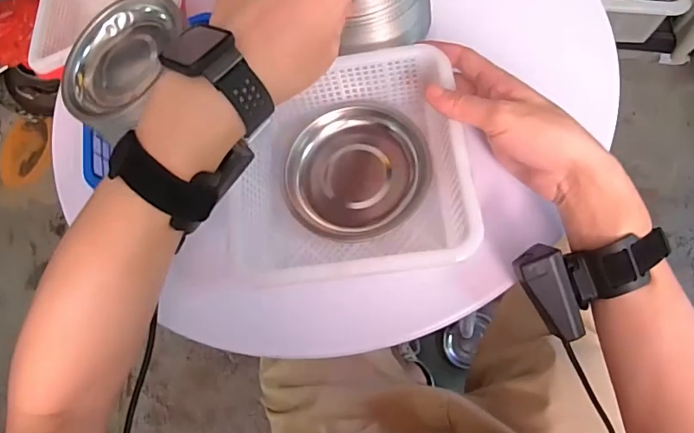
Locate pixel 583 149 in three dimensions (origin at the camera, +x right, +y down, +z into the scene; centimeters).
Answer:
(15.1, -4.2, 31.5)

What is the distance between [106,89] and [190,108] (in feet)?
0.591

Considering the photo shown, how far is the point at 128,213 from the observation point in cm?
26.3

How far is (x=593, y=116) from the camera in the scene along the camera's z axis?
41.8 centimetres

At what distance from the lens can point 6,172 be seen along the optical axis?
1.433 meters

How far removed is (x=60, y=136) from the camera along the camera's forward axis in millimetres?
507

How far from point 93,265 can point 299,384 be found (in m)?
0.386

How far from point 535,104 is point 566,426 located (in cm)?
32.4

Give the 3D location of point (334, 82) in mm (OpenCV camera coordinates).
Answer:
(-10, -108, 421)

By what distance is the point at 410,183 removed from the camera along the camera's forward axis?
413 mm

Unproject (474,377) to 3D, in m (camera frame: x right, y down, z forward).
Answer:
(0.156, 0.201, 0.623)

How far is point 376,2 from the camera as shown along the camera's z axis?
0.390m

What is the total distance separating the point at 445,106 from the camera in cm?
35.3

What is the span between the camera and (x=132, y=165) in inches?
10.49

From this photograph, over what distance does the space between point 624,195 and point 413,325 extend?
18.1cm

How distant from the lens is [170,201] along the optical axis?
27.5 centimetres
